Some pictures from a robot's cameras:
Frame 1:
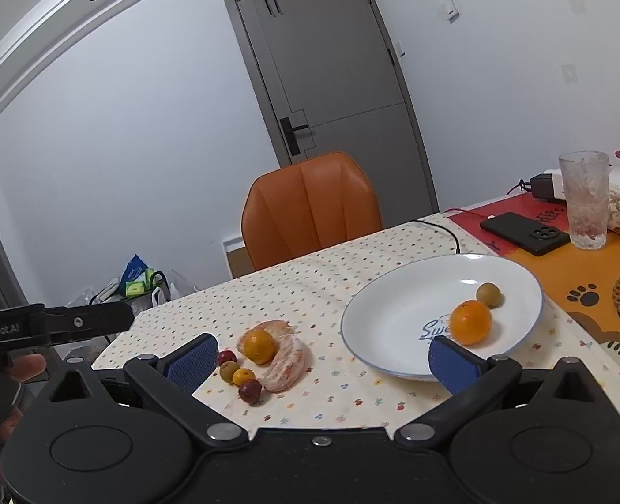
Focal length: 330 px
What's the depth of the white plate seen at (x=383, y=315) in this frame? 35.8 centimeters
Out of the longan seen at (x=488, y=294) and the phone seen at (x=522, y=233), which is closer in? the longan
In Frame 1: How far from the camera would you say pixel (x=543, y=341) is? 23.4 centimeters
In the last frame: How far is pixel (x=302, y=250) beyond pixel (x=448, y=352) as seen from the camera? 105.2 centimeters
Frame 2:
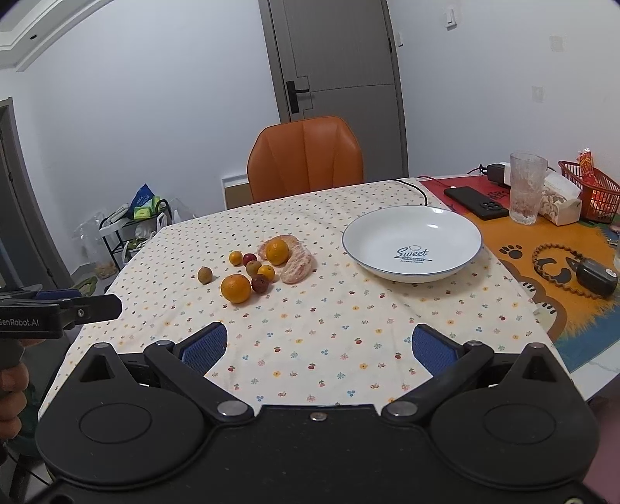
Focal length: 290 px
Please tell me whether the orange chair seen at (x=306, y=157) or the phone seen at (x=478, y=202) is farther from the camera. the orange chair
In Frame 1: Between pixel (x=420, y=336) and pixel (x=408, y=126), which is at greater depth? pixel (x=408, y=126)
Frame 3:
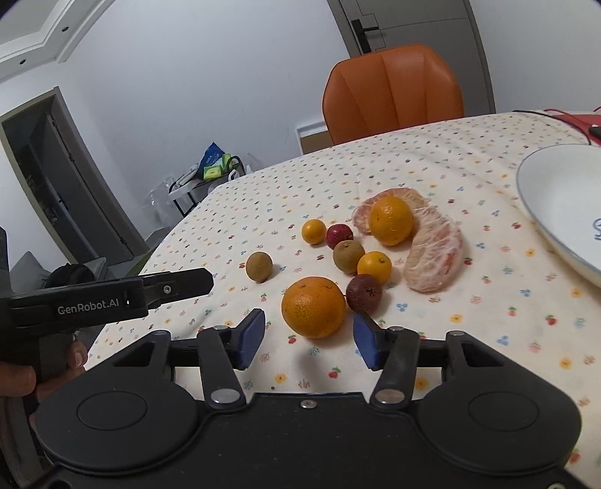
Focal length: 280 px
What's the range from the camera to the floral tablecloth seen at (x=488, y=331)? 13.5 centimeters
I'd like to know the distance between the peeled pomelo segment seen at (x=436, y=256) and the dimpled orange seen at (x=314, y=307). 8.9 centimeters
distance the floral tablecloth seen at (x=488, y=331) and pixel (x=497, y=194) 14.5 centimeters
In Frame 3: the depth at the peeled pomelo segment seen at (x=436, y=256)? 17.8 centimeters
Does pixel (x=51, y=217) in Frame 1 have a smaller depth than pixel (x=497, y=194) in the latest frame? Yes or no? no
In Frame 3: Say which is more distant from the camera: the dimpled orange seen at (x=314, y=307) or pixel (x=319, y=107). pixel (x=319, y=107)
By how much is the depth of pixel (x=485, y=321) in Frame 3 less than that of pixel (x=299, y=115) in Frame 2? 168.2 centimeters
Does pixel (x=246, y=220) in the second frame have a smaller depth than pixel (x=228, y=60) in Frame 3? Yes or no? yes
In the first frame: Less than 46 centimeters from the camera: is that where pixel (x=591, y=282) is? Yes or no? yes
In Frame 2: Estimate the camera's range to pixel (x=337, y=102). 179.9 centimeters
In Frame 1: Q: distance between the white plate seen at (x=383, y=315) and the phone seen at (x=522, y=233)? 26.5 centimeters
